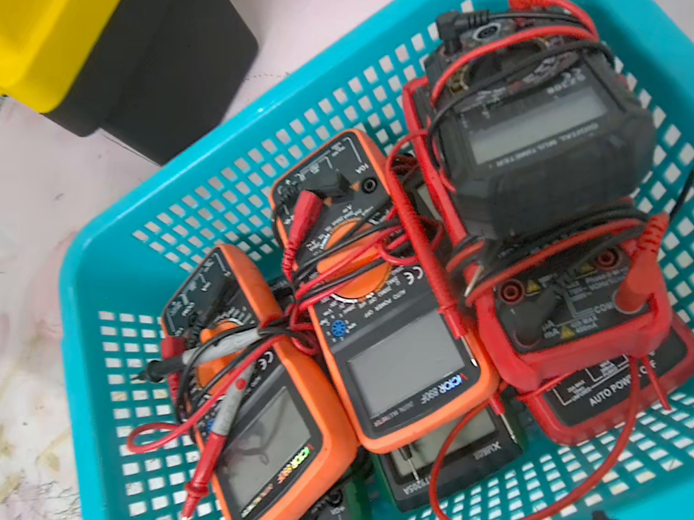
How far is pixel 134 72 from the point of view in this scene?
346mm

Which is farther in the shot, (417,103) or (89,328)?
(89,328)

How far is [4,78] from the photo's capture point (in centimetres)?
29.4

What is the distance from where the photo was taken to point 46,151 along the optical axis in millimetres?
536

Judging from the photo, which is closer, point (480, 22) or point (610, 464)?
point (610, 464)

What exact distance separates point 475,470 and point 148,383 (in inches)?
8.39

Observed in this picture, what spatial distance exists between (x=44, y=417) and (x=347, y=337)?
345 mm

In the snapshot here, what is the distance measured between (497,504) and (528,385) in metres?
0.06

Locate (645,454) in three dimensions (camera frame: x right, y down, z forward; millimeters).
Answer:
(127, 77, 175)

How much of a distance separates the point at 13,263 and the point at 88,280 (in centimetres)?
27.9

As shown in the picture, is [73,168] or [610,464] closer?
[610,464]

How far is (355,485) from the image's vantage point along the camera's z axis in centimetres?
25.6

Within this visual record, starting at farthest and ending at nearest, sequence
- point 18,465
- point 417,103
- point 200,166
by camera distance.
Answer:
1. point 18,465
2. point 200,166
3. point 417,103

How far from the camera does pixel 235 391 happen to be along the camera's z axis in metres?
0.24

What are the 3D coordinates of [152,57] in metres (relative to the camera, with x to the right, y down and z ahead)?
(-0.144, -0.140, 0.353)

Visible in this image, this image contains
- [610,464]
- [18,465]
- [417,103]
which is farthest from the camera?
[18,465]

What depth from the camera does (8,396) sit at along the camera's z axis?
445 mm

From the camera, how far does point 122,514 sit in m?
0.24

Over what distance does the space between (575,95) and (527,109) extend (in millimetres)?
16

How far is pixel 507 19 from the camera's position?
0.20 metres

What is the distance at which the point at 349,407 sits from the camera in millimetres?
231

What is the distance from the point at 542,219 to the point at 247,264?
0.662 ft

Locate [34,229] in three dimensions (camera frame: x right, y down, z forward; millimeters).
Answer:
(-336, -29, 505)
